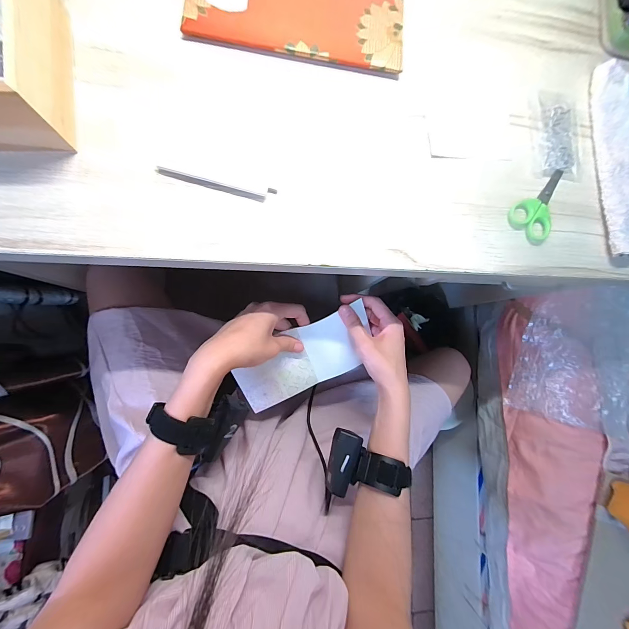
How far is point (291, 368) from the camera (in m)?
0.40
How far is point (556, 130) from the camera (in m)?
0.33
